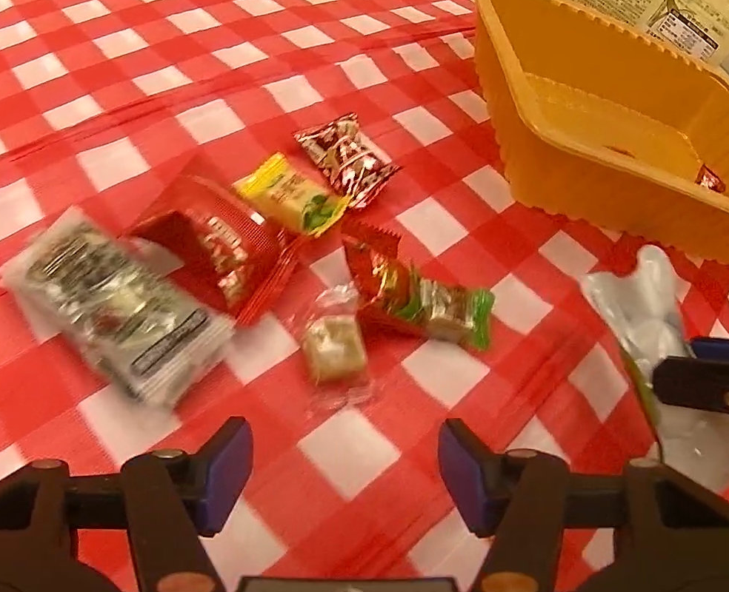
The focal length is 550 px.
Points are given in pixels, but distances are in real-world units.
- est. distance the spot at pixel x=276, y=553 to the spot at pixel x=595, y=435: 15 cm.
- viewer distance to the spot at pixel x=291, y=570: 17 cm.
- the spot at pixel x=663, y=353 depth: 20 cm.
